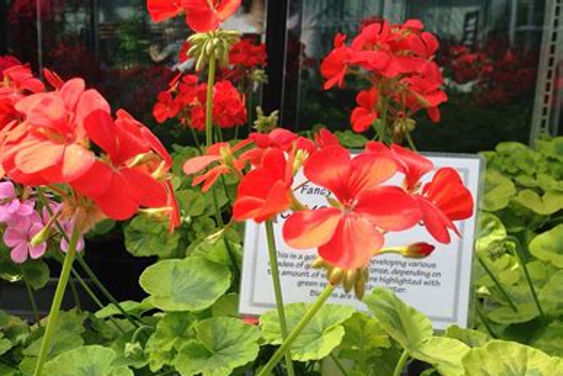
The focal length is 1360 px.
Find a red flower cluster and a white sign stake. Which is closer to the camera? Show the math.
Red flower cluster: pixel (345, 187), depth: about 55.1 cm
White sign stake: pixel (386, 271), depth: about 79.9 cm
Compare the depths: 55.1 < 79.9
Closer to the camera: red flower cluster
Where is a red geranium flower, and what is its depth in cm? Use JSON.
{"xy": [351, 207], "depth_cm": 54.3}
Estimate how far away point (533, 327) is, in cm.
90.6
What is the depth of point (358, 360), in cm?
81.8
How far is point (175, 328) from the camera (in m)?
0.86
